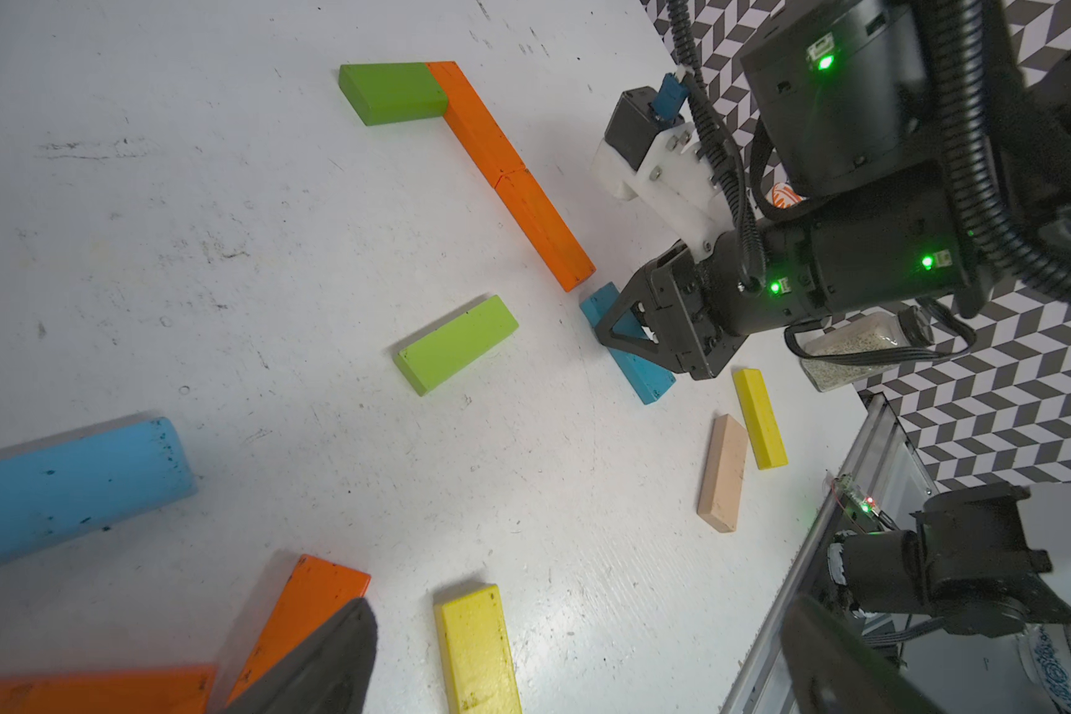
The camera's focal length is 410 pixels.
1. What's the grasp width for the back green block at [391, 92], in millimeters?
39 mm
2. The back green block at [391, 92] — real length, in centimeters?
6.6 cm
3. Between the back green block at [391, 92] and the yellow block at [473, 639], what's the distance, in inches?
12.0 in
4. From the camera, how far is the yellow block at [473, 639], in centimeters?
19.2 cm
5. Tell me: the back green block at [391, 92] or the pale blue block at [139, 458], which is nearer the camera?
the pale blue block
